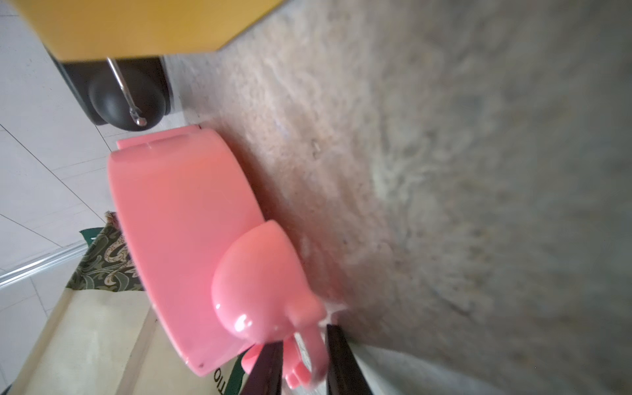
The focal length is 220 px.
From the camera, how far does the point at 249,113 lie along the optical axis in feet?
0.257

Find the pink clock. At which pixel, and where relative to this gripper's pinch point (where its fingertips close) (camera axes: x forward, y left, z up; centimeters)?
(185,222), offset (-2.1, 4.2, 4.6)

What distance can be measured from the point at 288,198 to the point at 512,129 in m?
0.064

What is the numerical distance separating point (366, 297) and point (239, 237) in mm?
48

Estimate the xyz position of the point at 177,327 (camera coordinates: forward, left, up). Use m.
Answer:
(0.071, 0.041, -0.036)

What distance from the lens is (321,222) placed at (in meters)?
0.072

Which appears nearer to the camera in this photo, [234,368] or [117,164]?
[117,164]

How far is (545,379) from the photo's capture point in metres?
0.037

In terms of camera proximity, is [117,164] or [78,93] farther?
[78,93]

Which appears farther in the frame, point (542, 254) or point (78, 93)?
point (78, 93)

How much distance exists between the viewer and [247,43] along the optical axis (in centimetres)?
6.2

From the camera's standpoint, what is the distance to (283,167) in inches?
2.96

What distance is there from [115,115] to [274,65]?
12.8 cm

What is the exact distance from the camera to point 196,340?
0.074 metres

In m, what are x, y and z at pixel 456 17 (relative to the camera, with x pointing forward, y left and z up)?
(0.029, -0.020, 0.023)

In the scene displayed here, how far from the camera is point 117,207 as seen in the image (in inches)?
2.74

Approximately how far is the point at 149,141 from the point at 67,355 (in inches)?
9.59

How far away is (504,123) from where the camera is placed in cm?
2.9
